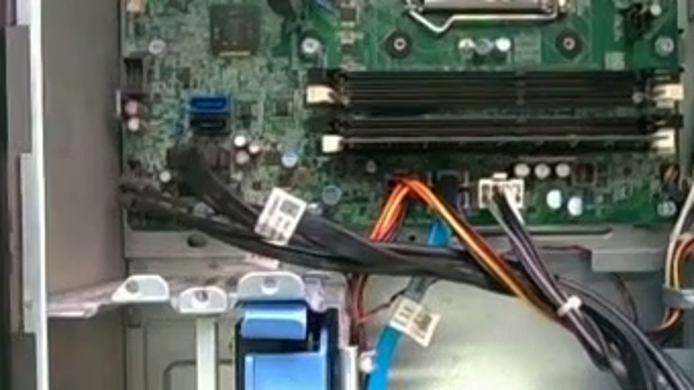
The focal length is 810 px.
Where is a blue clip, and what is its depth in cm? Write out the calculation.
Location: (286, 370)
Edge pixels: (241, 377), (329, 377)
Apparent size = 329 - 241 = 88 px
Real size ≈ 2.3 cm
Distance = focal length * real size / apparent size = 810 * 2.3 / 88 = 21.2 cm
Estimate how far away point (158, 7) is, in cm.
35.0
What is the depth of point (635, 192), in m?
0.36
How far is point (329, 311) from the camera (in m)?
0.23
